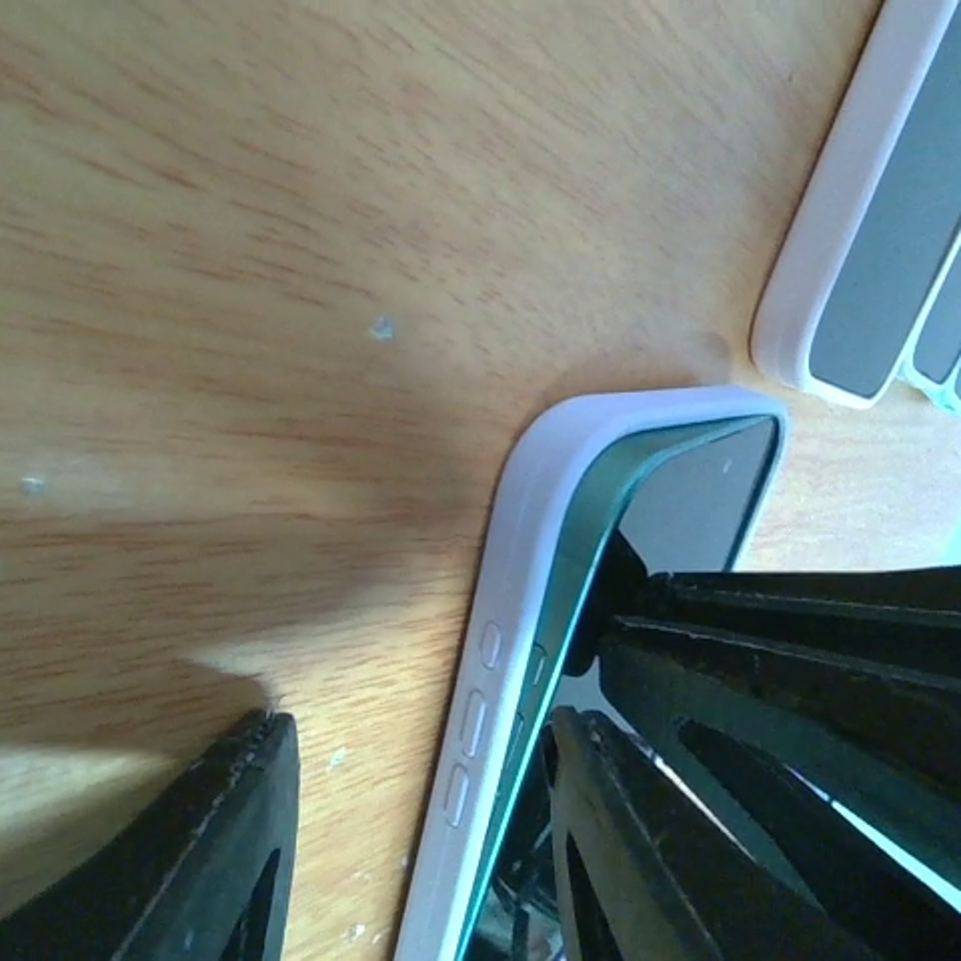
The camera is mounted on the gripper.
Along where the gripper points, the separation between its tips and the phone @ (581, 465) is 2.4 cm.
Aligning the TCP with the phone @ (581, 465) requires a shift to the right.
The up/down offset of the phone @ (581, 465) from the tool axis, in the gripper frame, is 2.7 cm up.
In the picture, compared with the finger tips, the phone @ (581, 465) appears higher.
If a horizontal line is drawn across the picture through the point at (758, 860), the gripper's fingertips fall above it.
